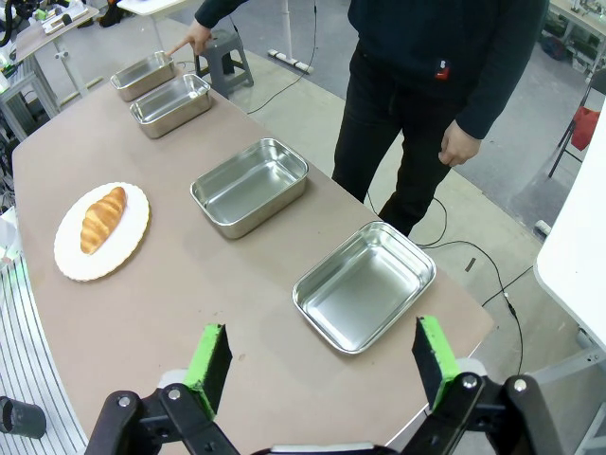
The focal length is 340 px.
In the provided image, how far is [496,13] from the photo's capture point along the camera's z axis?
44.3 centimetres

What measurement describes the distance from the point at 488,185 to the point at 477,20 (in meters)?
1.457

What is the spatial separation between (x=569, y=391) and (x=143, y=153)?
1.807 metres

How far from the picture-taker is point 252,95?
2309mm

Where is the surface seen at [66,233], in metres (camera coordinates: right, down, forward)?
(-0.479, -0.001, 0.578)

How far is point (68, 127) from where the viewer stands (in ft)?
2.633

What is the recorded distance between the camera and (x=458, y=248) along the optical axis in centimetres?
152.6

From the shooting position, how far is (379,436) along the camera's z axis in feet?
1.266

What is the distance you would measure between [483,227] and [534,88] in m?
1.751

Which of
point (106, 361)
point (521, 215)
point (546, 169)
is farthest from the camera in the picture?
point (546, 169)

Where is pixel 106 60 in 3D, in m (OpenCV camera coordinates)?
(-2.173, -1.916, 2.993)

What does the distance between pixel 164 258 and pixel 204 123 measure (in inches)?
13.78

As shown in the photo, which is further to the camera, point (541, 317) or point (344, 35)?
point (344, 35)

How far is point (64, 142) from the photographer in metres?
0.762

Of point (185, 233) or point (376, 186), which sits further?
point (376, 186)

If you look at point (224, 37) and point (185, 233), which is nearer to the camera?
point (185, 233)

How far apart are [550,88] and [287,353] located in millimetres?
3237

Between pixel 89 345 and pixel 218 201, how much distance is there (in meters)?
0.341

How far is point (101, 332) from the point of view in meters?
0.479

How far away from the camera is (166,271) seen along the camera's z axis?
1.756 feet

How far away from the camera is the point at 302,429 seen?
1.304ft

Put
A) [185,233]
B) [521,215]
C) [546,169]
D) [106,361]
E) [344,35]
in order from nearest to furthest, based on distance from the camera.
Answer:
[106,361] < [185,233] < [521,215] < [546,169] < [344,35]

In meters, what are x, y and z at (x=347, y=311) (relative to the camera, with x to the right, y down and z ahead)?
(0.064, 0.112, 0.485)
